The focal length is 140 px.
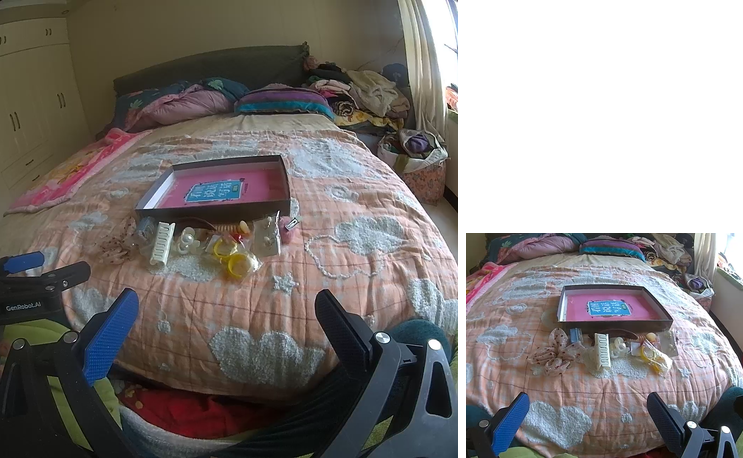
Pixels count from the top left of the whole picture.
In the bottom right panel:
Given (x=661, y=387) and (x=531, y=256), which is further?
(x=531, y=256)

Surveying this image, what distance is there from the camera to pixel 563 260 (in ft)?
2.95

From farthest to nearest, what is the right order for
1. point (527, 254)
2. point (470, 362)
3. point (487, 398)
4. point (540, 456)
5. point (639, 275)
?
point (527, 254), point (639, 275), point (470, 362), point (487, 398), point (540, 456)

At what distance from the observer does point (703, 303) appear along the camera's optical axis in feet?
4.22

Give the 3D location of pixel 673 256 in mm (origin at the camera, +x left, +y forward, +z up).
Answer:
(-892, 1377, 1110)

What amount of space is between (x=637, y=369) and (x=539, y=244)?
1.39 meters

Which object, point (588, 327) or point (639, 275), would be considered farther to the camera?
point (639, 275)

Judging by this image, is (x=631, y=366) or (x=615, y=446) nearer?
(x=615, y=446)

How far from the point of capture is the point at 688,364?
1.017 feet

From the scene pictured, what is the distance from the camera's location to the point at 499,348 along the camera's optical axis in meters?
0.28

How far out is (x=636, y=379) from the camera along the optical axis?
0.901 feet

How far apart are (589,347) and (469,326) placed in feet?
1.44

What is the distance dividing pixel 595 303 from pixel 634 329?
0.17 meters

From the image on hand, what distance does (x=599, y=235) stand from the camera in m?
1.59

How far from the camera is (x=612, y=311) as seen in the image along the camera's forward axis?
417 millimetres

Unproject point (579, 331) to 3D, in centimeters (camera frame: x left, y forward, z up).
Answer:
(5.4, 30.2, 3.1)

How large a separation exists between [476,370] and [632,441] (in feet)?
1.23

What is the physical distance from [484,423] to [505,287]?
2.418 feet

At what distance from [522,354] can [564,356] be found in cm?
10.7

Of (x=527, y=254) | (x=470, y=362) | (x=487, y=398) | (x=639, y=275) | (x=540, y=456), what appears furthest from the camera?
(x=527, y=254)

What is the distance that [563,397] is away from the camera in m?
0.23

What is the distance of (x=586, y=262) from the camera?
2.876 feet

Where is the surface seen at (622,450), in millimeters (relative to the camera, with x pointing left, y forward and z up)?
(-43, 225, -205)
